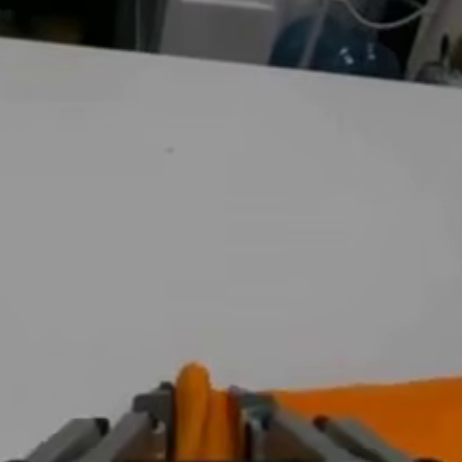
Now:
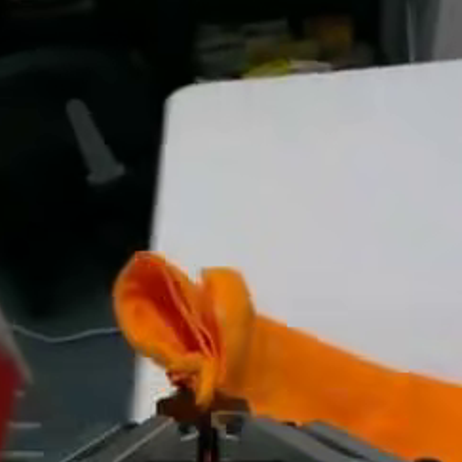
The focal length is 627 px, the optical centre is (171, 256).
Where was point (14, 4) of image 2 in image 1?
out of view
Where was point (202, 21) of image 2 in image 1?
out of view
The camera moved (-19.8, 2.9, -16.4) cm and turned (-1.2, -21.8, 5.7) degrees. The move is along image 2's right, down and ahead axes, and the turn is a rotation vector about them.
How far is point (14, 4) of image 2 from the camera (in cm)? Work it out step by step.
Same point in image 1: out of view, so can't triangulate
Depth by eye ≈ 164.7 cm
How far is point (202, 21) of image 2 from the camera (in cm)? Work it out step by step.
Same point in image 1: out of view, so can't triangulate
Depth by eye ≈ 191.1 cm
